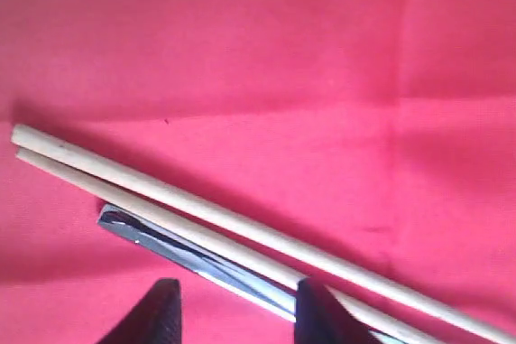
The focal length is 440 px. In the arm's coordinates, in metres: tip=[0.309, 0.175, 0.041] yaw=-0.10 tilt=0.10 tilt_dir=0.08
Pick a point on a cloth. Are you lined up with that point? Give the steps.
Cloth: at (353, 119)
Spot straight below the gripper: (226, 233)
Gap right in the image ~ 0.046 m
Gap up in the image ~ 0.042 m
Image right, in the arm's axes = (cos(yaw), sin(yaw)) = (cos(-0.10), sin(-0.10)) = (0.995, -0.100)
Image up, in the arm's axes = (-sin(yaw), cos(yaw)) = (0.100, 0.995)
Move = gap right * image right + gap up * image up = 0.046 * (0.995, -0.100) + 0.042 * (0.100, 0.995) = (0.050, 0.037) m
New position = tip + move = (0.309, 0.175) + (0.050, 0.037) = (0.359, 0.212) m
Distance to move = sqrt(0.050**2 + 0.037**2) = 0.062 m
Lined up (within 0.02 m)? 0.062 >= 0.02, so no
